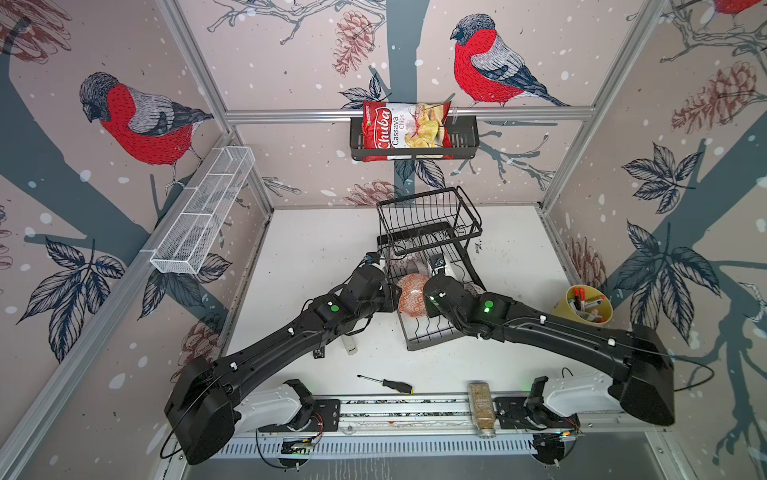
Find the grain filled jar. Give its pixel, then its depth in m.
(481, 409), 0.713 m
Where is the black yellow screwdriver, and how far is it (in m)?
(406, 389), 0.774 m
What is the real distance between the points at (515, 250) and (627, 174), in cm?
41.1
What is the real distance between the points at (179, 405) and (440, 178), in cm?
103.3
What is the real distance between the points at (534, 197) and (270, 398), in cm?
118.5
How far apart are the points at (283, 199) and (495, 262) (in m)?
0.895
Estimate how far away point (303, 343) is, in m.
0.502
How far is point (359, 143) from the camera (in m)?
0.953
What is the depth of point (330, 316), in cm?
55.8
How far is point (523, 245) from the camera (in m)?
1.103
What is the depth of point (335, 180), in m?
1.179
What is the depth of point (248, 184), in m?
1.133
